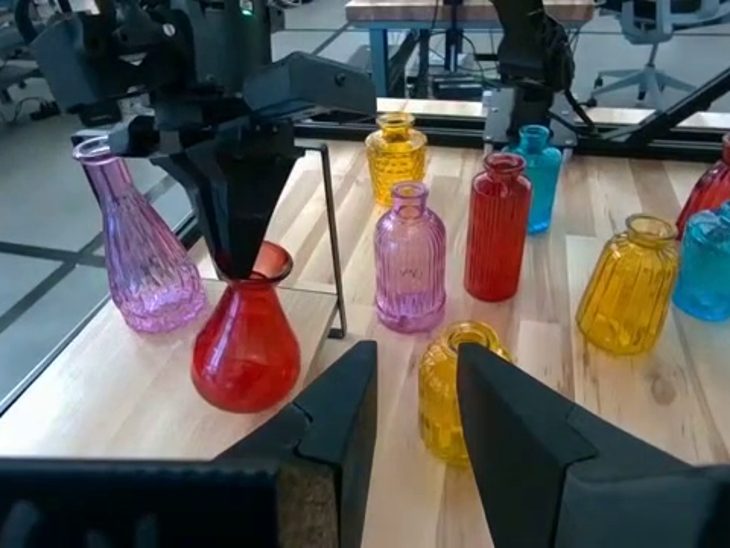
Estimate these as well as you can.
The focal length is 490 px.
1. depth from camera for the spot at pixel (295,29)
473.7cm
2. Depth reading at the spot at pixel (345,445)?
6.2cm
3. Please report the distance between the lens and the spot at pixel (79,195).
249.4cm
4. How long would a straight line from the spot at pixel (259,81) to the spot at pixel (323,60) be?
2.9cm
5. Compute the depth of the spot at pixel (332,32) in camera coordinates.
455.9cm
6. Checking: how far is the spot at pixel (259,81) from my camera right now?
21.4cm
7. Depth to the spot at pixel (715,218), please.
40.0cm
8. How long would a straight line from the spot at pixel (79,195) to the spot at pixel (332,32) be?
298.3cm
